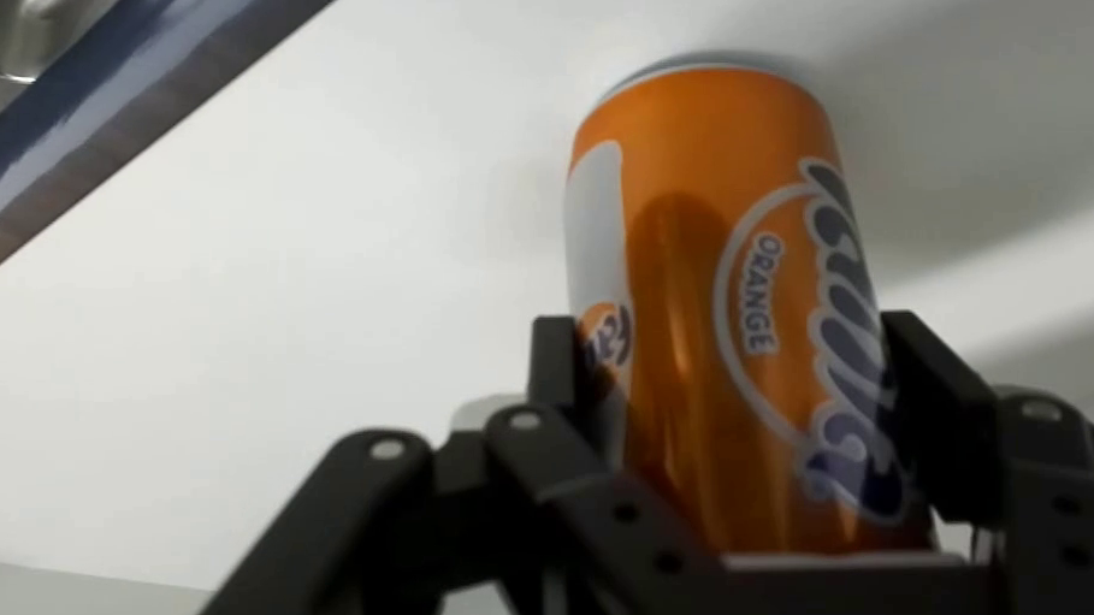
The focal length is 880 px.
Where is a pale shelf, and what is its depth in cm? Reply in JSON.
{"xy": [326, 325], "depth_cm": 24.1}
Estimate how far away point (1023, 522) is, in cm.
9.5
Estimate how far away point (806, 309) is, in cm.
13.5
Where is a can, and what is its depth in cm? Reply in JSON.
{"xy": [723, 169], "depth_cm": 14.8}
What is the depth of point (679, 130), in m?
0.154
